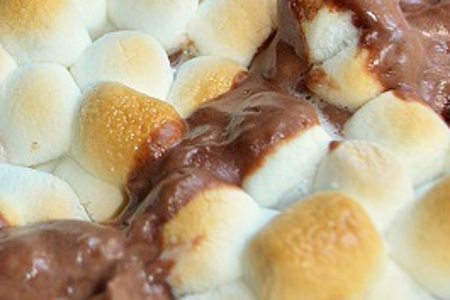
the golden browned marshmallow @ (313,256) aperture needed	2 cm
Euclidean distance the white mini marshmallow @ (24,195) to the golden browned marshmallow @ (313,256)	6 cm
